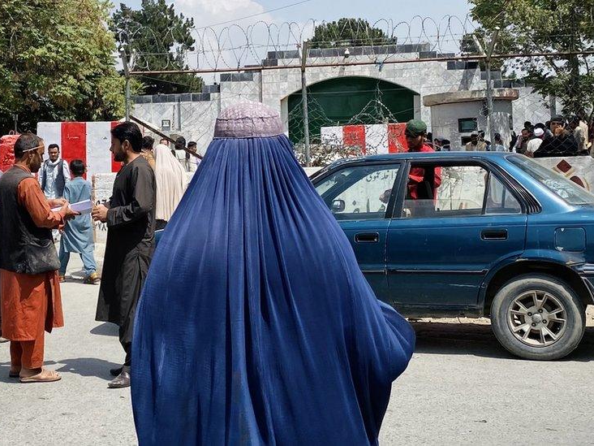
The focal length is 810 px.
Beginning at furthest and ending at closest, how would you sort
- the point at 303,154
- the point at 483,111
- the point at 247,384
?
the point at 483,111 > the point at 303,154 > the point at 247,384

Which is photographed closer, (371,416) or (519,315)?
(371,416)

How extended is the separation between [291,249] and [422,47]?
25856mm

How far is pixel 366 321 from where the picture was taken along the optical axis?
8.52 ft

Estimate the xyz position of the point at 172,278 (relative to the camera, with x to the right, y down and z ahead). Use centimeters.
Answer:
(-39, 17, 255)

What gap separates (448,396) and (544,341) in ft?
4.46

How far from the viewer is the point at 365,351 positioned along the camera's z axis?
2612 millimetres

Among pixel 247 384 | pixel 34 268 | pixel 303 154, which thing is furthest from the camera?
pixel 303 154

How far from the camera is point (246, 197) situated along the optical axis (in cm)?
254

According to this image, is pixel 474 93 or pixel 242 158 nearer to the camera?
pixel 242 158

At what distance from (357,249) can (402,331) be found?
4017mm

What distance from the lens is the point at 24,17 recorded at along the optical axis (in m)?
24.7

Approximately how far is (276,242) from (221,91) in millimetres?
26867

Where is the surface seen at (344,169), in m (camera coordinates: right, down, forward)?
(0.42, -0.48, 7.20)

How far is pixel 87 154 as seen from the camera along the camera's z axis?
15851 mm

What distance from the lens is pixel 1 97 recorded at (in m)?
25.1

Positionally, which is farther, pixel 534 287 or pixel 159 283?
pixel 534 287

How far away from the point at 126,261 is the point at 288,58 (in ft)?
68.0

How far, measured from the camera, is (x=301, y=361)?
2.51m

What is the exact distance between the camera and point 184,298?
254 centimetres

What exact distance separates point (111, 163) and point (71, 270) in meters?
3.95

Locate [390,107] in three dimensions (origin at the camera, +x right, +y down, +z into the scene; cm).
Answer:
(346, -426, 2993)

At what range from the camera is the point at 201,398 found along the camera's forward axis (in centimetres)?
252
